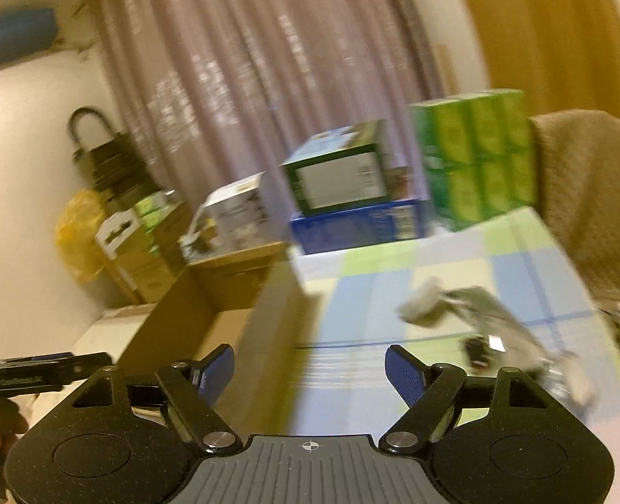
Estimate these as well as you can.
Along the camera's viewing axis, the box near <265, 328> is 0.394 metres out.
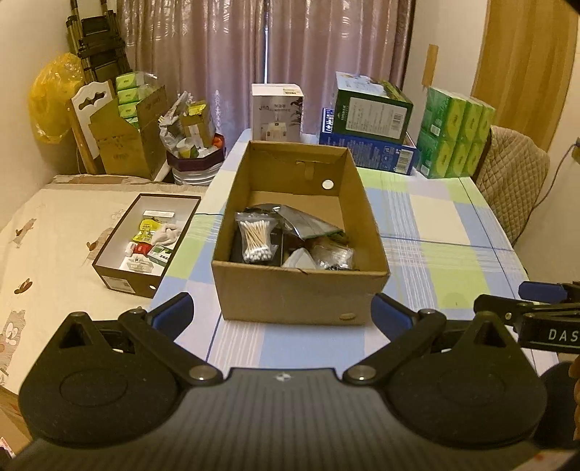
Along the camera's viewing axis, the table near <428, 225> is 0.573 metres out.
